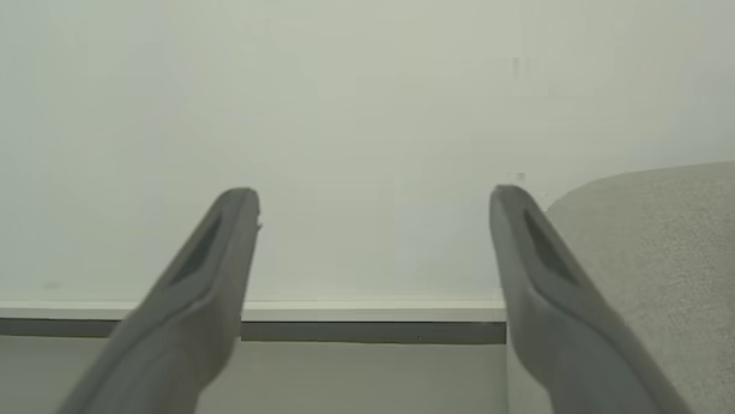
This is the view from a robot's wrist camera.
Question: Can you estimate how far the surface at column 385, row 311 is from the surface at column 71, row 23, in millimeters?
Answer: Approximately 501 millimeters.

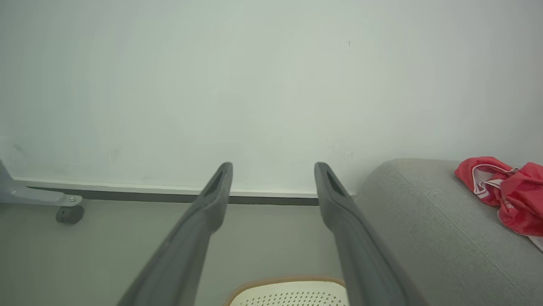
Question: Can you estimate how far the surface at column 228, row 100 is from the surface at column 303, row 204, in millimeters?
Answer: Approximately 513 millimeters.

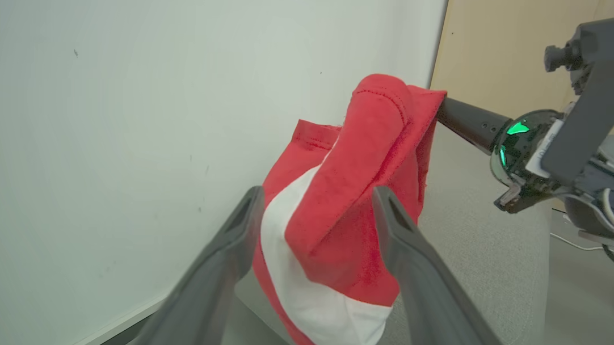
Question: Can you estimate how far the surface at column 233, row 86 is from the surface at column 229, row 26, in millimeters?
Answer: Approximately 117 millimeters.

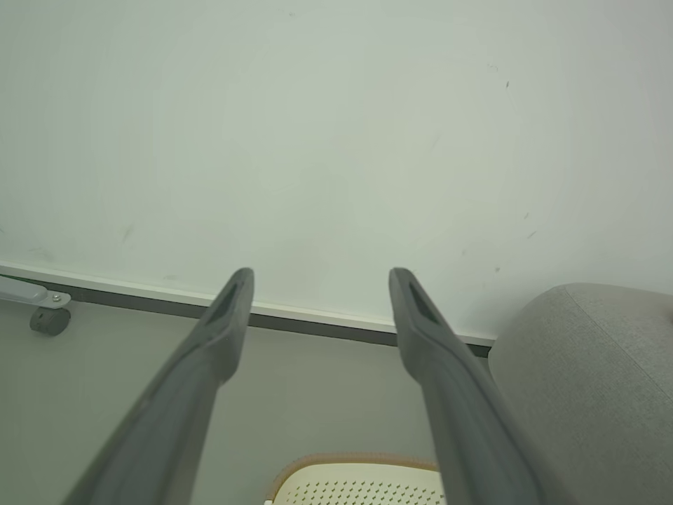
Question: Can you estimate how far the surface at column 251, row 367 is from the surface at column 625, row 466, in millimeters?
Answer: Approximately 604 millimeters.

